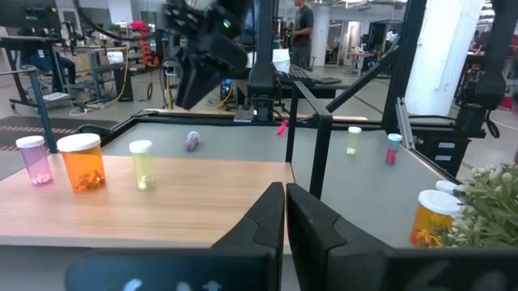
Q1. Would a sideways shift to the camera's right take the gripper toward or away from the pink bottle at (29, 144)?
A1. Away from.

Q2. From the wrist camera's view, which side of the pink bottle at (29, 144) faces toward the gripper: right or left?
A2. Right.

